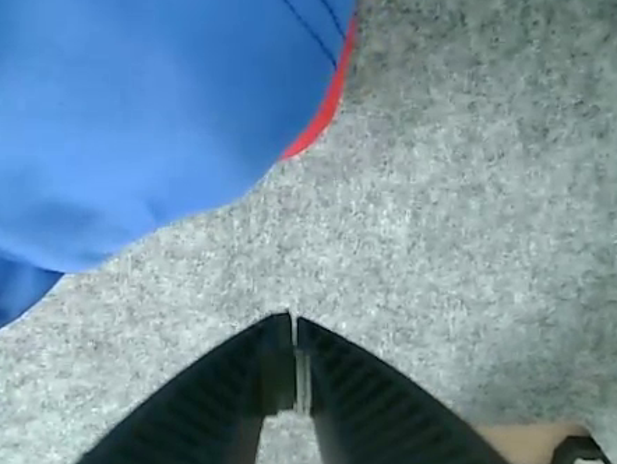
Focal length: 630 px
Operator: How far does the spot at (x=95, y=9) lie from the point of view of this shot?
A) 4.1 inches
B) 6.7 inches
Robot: A)
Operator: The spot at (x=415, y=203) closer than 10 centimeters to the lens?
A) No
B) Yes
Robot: A)
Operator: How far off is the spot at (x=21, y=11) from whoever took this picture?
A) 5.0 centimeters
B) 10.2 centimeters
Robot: B)
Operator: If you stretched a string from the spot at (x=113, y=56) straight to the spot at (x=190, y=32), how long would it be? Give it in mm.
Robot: 14 millimeters
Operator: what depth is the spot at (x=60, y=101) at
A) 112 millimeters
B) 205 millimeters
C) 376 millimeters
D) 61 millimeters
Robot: A)
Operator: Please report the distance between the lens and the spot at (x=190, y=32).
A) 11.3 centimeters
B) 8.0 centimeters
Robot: A)
